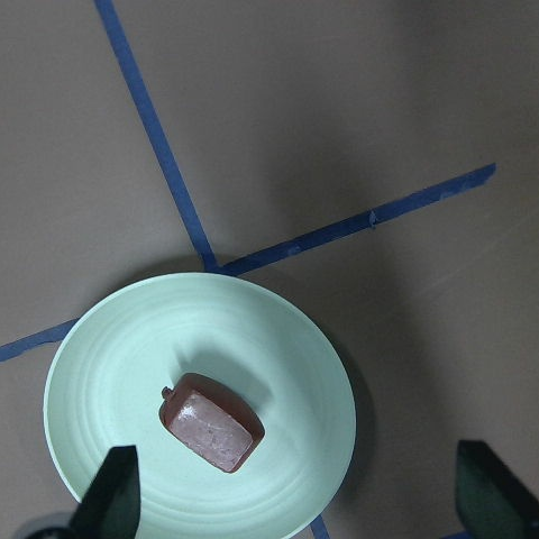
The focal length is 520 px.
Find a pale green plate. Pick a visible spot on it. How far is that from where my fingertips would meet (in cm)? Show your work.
Where the fingertips would meet: at (293, 458), depth ≈ 16.0 cm
Pale green plate: at (221, 328), depth ≈ 33.8 cm
Ahead = object depth − fingertip depth = 33.8 − 16.0 = 17.8 cm
Right of the fingertips ≈ -3.3 cm
Down from the fingertips ≈ -2.0 cm
Distance = √(ahead² + right² + down²) = √(17.8² + (-3.3)² + (-2.0)²) = 18.2 cm
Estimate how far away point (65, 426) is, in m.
0.344
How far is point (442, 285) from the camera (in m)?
0.332
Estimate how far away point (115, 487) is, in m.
0.123
